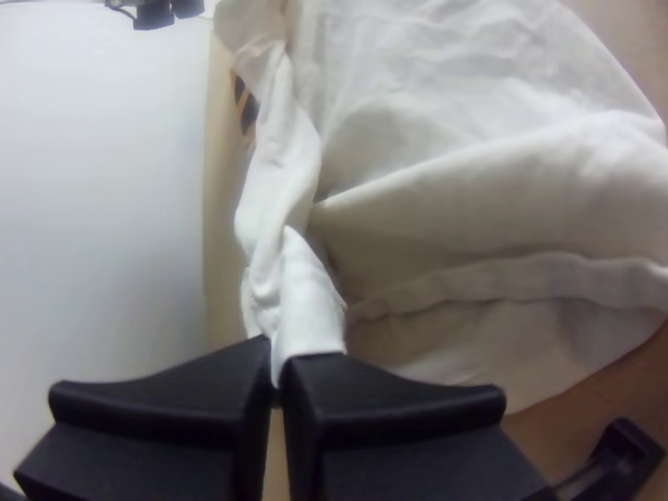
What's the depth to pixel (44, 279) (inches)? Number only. 17.1
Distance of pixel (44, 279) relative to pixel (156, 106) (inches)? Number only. 21.2
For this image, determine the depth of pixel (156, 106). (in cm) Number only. 70.3
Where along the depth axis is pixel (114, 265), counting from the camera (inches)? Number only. 21.1
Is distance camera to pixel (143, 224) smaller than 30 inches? Yes
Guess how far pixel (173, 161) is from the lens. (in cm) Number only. 68.7
